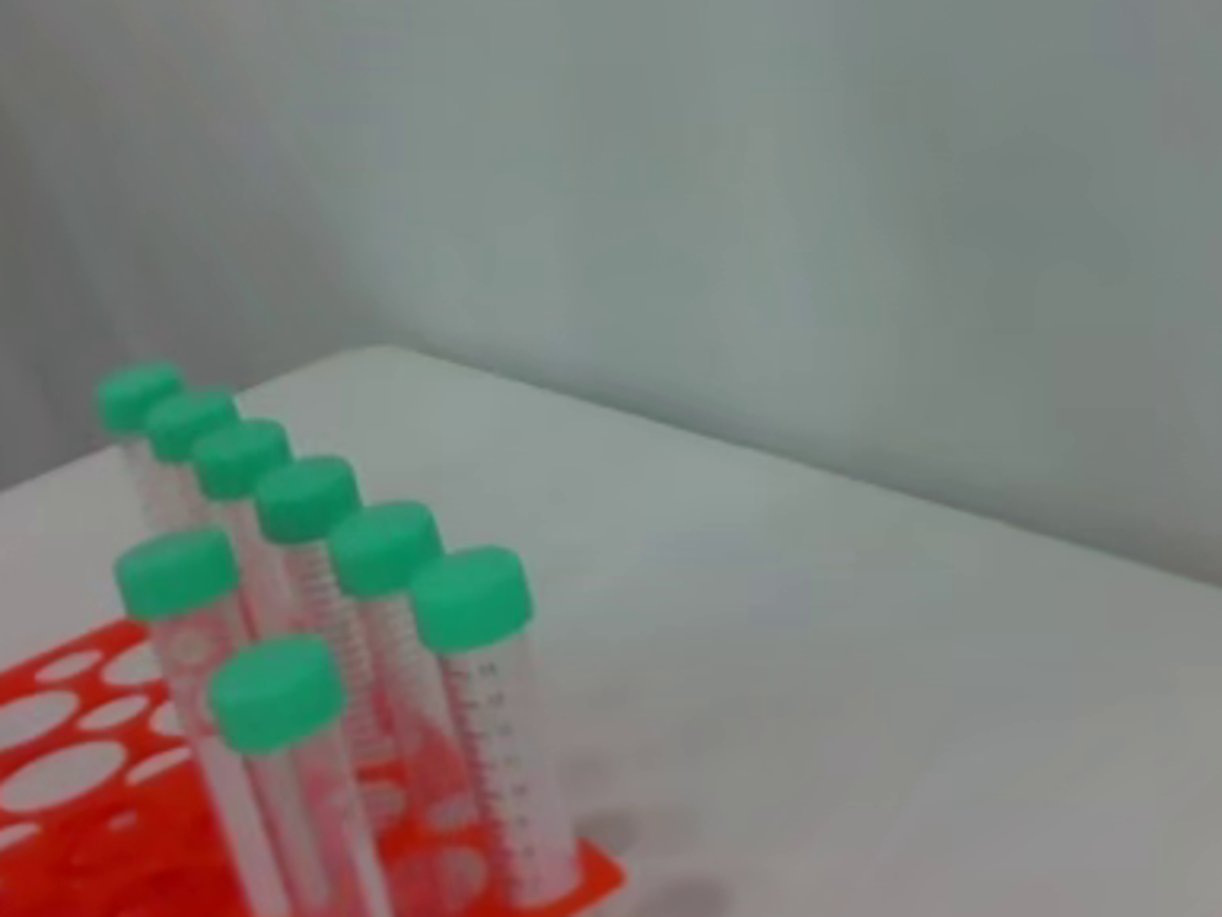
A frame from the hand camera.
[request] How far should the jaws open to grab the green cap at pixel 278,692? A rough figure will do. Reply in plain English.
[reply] About 2 cm across.
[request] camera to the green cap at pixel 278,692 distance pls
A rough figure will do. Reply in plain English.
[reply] Roughly 32 cm from the viewpoint.
